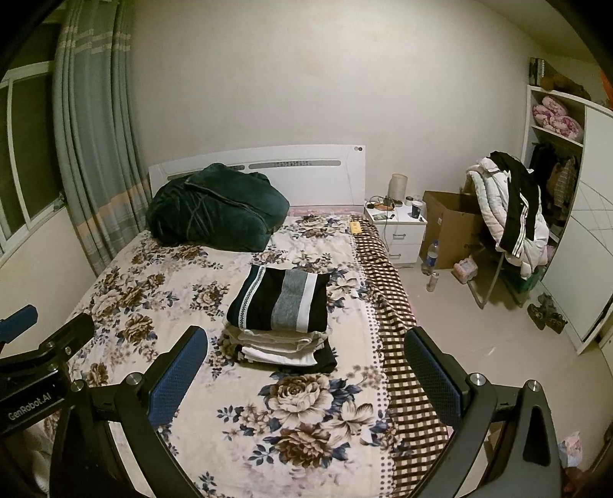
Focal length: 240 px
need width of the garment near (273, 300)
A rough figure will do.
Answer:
roughly 27 cm
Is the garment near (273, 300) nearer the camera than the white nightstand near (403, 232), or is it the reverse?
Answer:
the garment
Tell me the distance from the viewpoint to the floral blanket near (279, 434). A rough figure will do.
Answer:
roughly 54 cm
